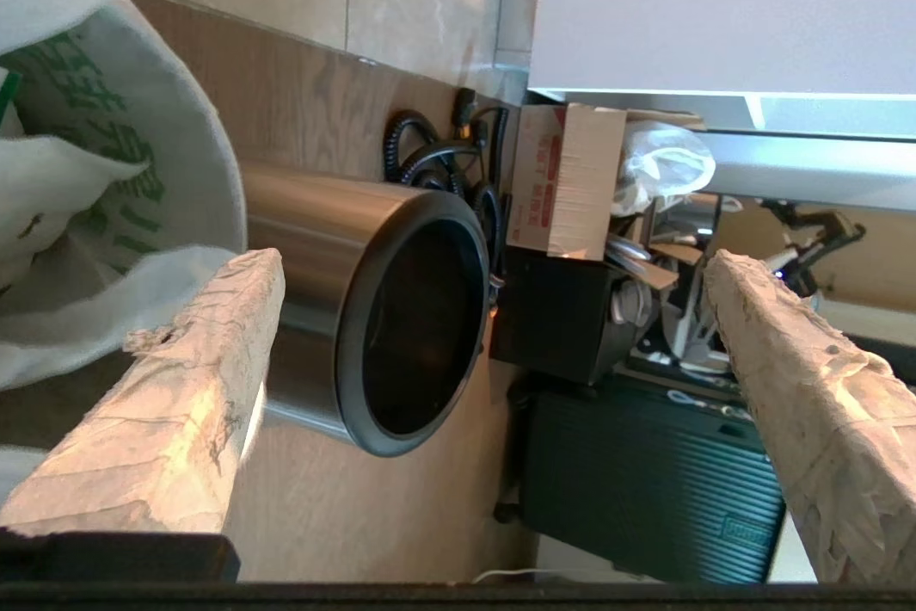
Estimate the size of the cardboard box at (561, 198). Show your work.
Actual size ≈ 30.2 cm
Opposite edges: (553, 256), (575, 104)
Size in the image = √((575 − 553)² + (256 − 104)²) = 154 px
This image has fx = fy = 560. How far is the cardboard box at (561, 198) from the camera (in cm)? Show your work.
Depth = focal length × actual size ÷ size in the image = 560 × 30.2 ÷ 154 = 109.8 cm
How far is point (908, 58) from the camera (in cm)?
70.4
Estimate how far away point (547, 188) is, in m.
1.23
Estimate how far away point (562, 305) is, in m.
1.23
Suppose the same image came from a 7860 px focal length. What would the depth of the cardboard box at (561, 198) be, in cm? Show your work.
Depth = focal length × actual size ÷ size in the image = 7860 × 30.2 ÷ 154 = 1541.4 cm
